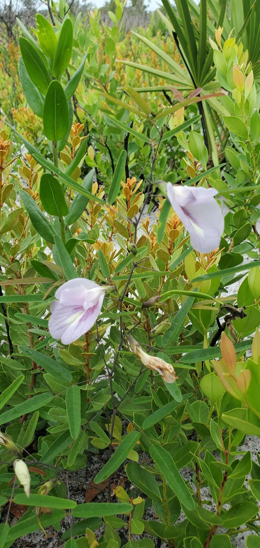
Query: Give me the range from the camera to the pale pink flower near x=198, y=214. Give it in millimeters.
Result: 276 mm
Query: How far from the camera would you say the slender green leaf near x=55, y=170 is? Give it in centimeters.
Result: 32.3 cm
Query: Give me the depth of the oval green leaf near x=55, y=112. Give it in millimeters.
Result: 334 mm
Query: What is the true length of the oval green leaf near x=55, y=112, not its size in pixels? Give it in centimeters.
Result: 4.5 cm
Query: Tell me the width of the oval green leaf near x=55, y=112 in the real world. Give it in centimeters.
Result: 1.8 cm
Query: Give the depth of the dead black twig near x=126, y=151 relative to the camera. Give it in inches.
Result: 16.9 in
